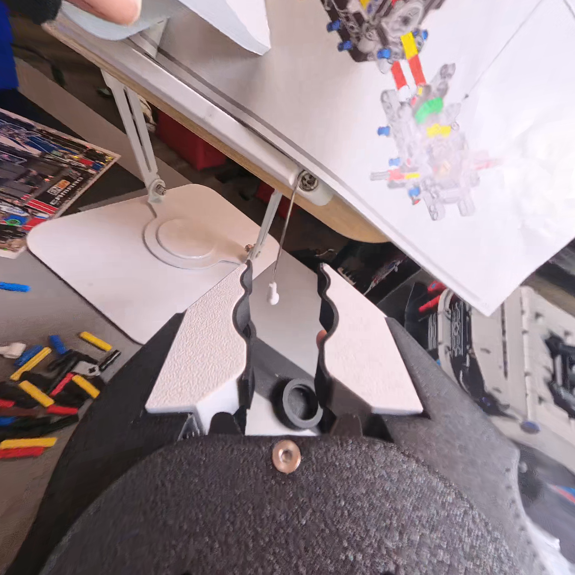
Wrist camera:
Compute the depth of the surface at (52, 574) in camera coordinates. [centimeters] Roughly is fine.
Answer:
Its depth is about 4 cm.
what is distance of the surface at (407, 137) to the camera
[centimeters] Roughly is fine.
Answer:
About 12 cm.
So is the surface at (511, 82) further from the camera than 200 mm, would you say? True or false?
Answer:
False
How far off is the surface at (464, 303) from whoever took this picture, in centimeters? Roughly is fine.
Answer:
Somewhere near 21 cm.
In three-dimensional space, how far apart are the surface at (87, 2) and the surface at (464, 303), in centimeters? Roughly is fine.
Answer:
About 28 cm apart.
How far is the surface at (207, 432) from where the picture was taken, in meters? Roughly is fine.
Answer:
It's 0.07 m away.
